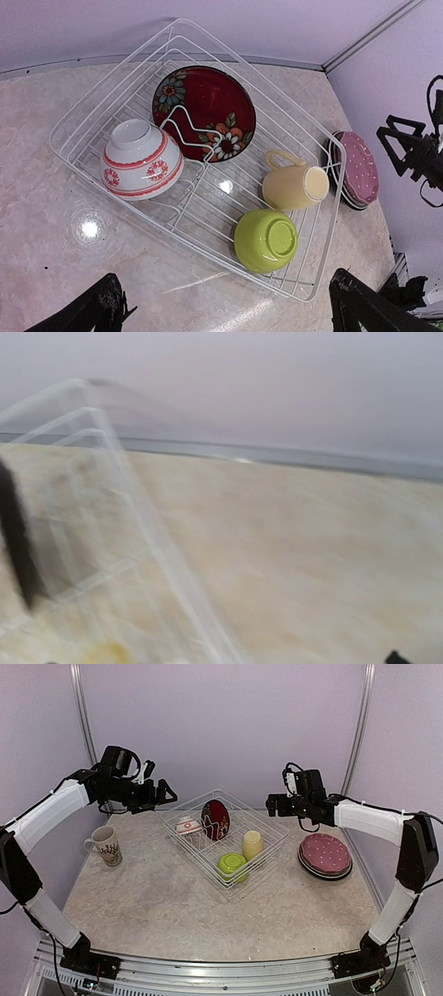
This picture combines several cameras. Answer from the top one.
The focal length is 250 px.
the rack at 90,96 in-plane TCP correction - Left by 22.2 centimetres, up by 3.3 centimetres
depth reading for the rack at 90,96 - 36.4 centimetres
